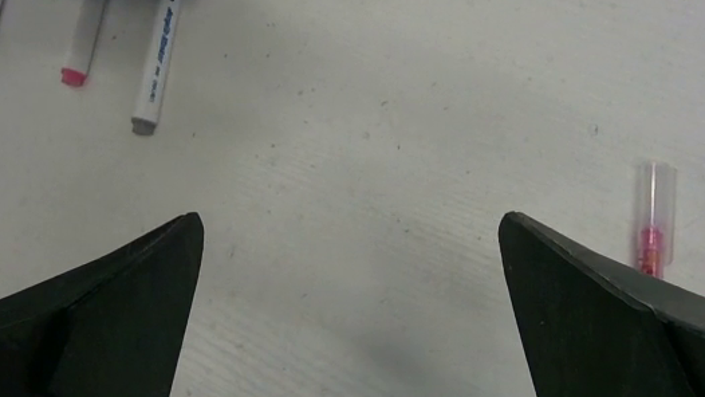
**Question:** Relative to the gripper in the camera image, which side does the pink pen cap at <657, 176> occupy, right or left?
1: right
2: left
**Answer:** 1

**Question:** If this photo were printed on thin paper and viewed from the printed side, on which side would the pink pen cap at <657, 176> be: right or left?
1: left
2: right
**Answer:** 2

